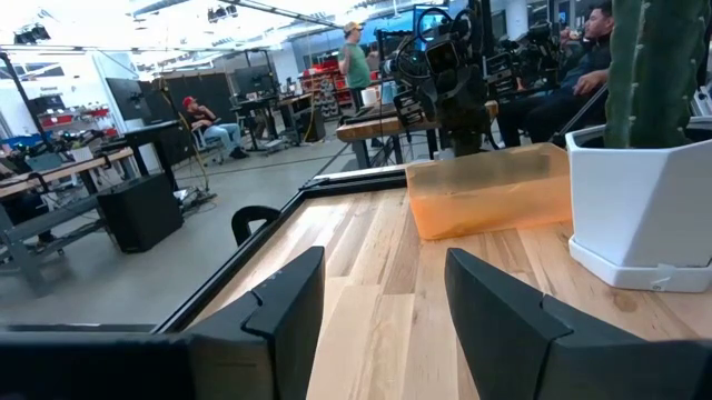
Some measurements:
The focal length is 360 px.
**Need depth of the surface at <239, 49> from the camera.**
Around 5379 millimetres

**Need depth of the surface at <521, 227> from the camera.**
Around 504 millimetres

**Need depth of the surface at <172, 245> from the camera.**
Around 3338 millimetres

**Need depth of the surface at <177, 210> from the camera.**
Around 3742 millimetres

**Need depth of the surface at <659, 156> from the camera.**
Around 287 millimetres

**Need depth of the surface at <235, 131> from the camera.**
Around 5804 millimetres

